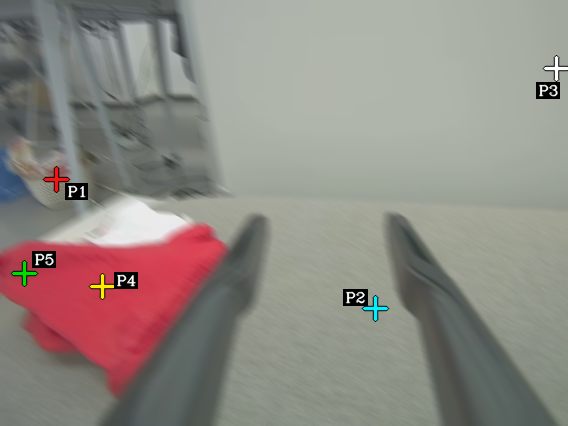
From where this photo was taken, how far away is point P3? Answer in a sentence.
The camera is separated from point P3 by 18.4 inches.
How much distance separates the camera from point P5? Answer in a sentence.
Measured from the camera, point P5 is 11.1 inches away.
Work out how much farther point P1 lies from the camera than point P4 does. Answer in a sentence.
Along the optical axis, point P1 is offset behind point P4 by 38.8 inches.
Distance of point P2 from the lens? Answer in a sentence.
The depth of point P2 is 10.8 inches.
